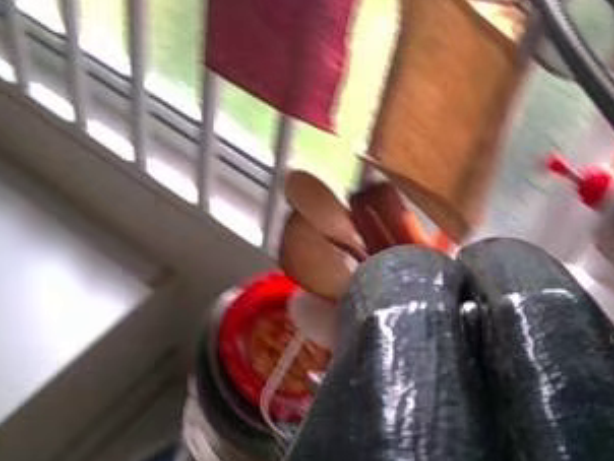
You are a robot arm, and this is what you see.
(1) Which would the camera see as farther away: the surface at (x=358, y=232) or the surface at (x=72, y=409)?
Options: the surface at (x=358, y=232) | the surface at (x=72, y=409)
Solution: the surface at (x=72, y=409)
(2) So how far away from us is the surface at (x=45, y=110) in this picture?
Options: 29.8 inches | 42.6 inches | 20.8 inches
Solution: 42.6 inches
(3) Along the viewing direction, how far away is the surface at (x=594, y=321)?
Options: 2.7 inches | 4.7 inches
Solution: 2.7 inches
